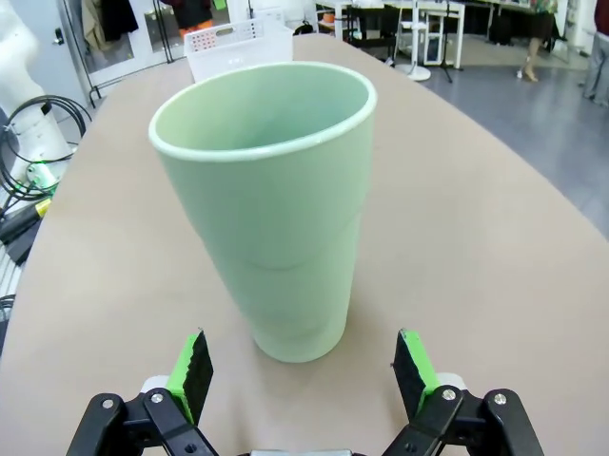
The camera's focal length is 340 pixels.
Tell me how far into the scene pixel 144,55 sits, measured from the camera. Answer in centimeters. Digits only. 321
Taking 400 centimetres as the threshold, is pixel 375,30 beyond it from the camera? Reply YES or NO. NO
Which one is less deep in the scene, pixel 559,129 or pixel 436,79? pixel 559,129
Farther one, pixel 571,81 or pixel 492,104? pixel 571,81
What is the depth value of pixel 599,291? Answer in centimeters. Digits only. 22
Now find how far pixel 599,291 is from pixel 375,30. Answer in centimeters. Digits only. 292
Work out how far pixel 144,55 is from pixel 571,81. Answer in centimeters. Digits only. 505
